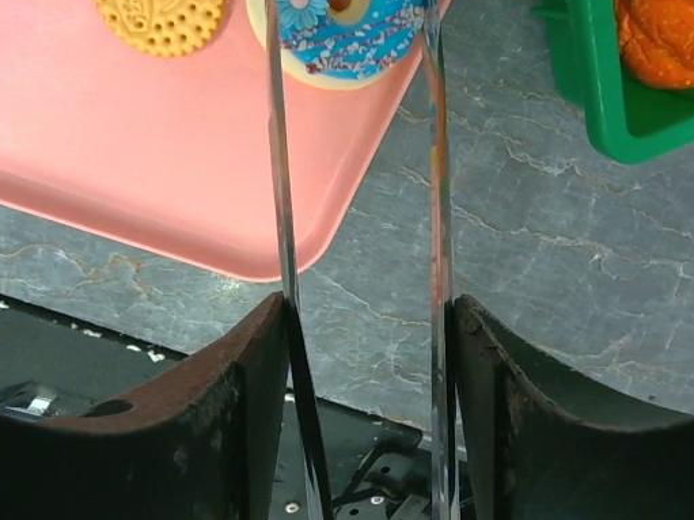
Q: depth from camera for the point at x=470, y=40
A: The depth is 23.6 centimetres.
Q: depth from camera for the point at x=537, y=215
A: The depth is 28.4 centimetres.
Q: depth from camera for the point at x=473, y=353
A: The depth is 11.1 centimetres.
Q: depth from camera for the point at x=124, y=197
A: The depth is 24.2 centimetres.
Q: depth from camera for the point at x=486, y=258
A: The depth is 29.2 centimetres.
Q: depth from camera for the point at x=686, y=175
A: The depth is 28.8 centimetres.
